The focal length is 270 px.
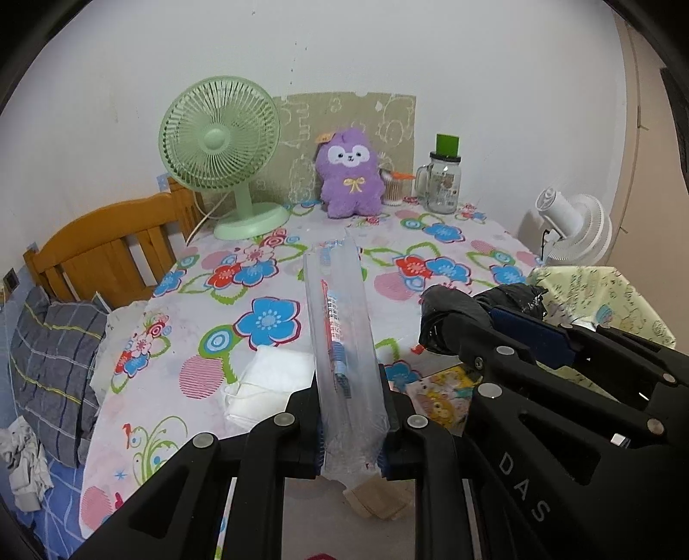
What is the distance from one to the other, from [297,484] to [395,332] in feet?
0.61

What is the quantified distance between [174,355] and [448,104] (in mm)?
781

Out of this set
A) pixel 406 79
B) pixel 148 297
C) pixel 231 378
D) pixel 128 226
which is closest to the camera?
pixel 231 378

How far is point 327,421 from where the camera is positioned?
0.257 ft

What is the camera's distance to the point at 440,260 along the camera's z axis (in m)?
0.41

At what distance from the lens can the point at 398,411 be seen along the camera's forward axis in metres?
0.08

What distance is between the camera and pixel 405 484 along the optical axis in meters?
0.15

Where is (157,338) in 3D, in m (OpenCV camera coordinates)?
(-0.251, 0.049, 0.284)

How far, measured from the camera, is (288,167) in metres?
0.58

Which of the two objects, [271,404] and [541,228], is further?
[541,228]

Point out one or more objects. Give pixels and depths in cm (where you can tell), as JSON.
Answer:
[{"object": "clear plastic packet", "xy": [342, 343]}, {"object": "cartoon packet", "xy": [443, 396], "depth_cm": 20.0}, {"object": "white folded cloth", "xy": [266, 383], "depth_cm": 21.5}]

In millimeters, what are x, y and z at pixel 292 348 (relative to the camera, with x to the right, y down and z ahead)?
(-59, 50, 275)

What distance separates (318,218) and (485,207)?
0.53m

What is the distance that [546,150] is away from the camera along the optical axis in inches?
22.96

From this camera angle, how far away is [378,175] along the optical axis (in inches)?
21.08

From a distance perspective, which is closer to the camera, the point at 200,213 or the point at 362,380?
the point at 362,380

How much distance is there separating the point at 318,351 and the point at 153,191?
0.74 meters

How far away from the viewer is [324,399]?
0.08 meters
